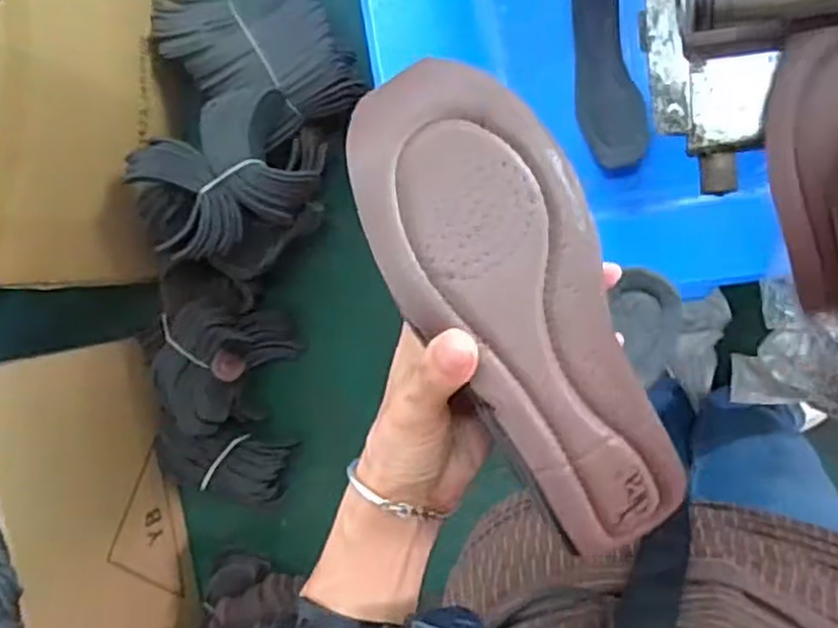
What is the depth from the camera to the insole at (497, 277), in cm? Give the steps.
Opposite edges: (401, 73), (637, 540)
True size parallel to the image plane ≈ 20.5 cm
Size in the image = √((637 − 401)² + (540 − 73)²) = 523 px
Focal length ≈ 740 px
Depth = focal length × true size / size in the image = 740 × 20.5 / 523 = 29.0 cm
